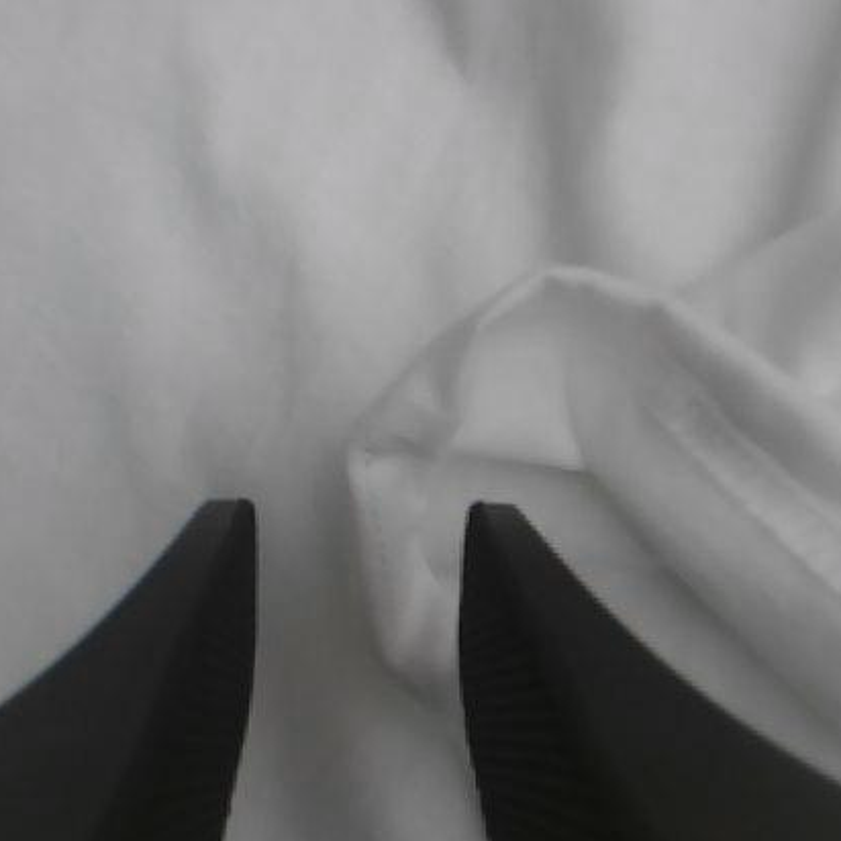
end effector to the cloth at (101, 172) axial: 0.07 m
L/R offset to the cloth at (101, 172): 0.04 m to the left
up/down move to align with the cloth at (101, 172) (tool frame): 0.03 m up
